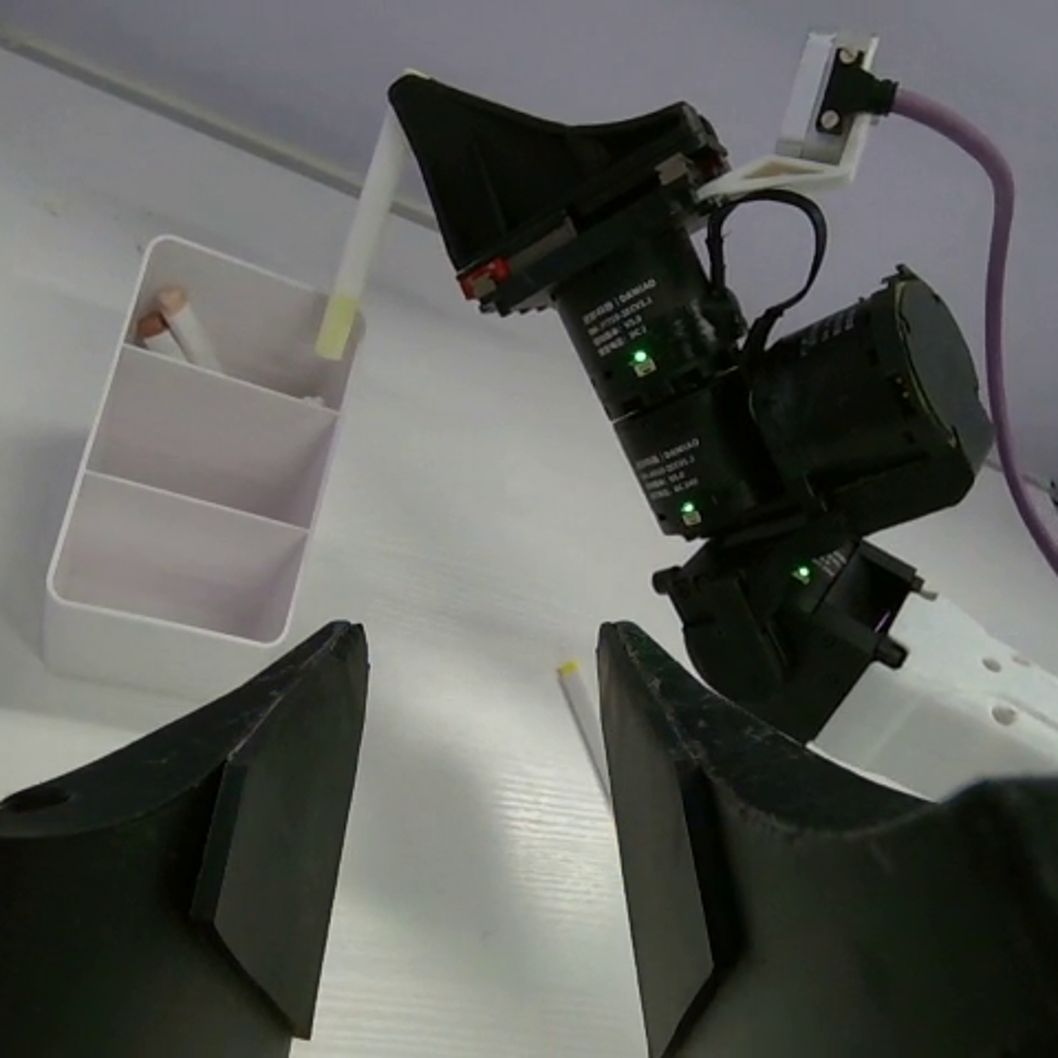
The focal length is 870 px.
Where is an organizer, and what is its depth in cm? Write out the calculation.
Position in the image: (206, 463)
Edges: (143, 685), (265, 271)
Size in the image = sqrt((265 - 143)^2 + (685 - 271)^2) = 432 px
Real size ≈ 19.2 cm
Depth = focal length * real size / size in the image = 870 * 19.2 / 432 = 38.7 cm
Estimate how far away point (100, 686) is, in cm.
38.4
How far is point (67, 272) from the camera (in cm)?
48.6
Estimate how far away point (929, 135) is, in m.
0.672
